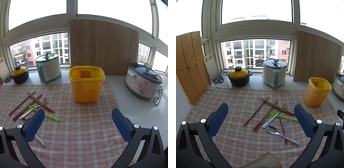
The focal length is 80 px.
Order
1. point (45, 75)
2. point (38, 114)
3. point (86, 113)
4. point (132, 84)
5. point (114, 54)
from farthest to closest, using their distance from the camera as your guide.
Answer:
point (114, 54)
point (45, 75)
point (132, 84)
point (86, 113)
point (38, 114)

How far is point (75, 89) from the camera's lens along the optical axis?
0.314 metres

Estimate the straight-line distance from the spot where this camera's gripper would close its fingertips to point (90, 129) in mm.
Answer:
192

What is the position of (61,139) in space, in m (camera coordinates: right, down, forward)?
(-0.075, 0.196, 0.222)

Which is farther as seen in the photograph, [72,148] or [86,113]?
[86,113]

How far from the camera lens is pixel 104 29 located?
44.3cm

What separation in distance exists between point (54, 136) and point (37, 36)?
0.699 m

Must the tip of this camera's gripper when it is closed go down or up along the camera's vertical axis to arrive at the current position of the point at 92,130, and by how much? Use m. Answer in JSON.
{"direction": "down", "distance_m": 0.132}

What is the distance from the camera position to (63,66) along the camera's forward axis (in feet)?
2.165

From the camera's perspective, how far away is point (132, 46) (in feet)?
1.641

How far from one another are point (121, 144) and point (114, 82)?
0.406 m

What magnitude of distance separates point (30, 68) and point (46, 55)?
0.317 m

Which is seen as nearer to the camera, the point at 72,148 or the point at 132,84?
the point at 72,148

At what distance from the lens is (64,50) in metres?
0.615

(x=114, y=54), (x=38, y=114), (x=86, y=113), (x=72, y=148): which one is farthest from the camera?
(x=114, y=54)

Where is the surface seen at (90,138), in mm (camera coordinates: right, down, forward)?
(28, 192, 232)

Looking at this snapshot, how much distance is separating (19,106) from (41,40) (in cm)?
53.7

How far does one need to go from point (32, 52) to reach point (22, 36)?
0.612 ft

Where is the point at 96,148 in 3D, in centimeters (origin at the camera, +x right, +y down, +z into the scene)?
(4.6, 21.5, 20.1)

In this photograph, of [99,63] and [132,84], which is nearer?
[132,84]

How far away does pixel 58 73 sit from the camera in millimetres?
530

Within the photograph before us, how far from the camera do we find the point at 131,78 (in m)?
0.412

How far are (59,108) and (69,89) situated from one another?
0.136 m

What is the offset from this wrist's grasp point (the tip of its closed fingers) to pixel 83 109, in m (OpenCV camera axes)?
(0.006, 0.073, 0.211)

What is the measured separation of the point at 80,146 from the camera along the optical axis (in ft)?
0.676

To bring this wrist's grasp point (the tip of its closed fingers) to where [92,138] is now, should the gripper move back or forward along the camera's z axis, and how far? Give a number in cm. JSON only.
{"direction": "forward", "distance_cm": 10.4}

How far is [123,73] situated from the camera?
0.607 m
